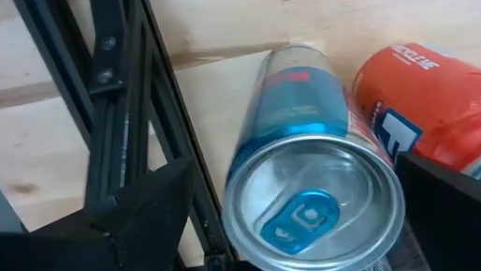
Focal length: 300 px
The photo shows the blue-topped can at (313, 194), relative to the red can at (449, 124), on the left.
In image terms, the vertical direction the blue-topped can at (313, 194) must move to reach the red can at (449, 124) is up.
